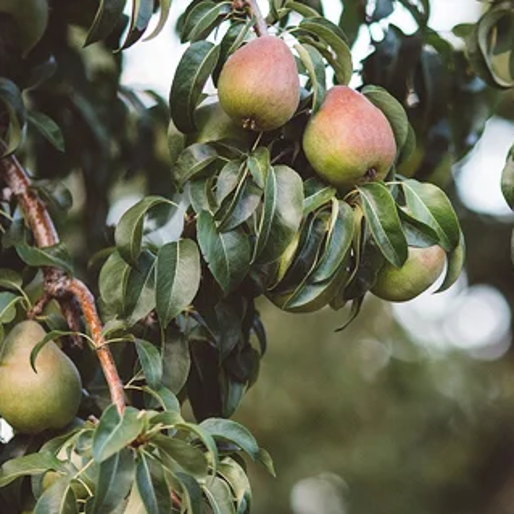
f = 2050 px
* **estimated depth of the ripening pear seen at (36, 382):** 152 centimetres
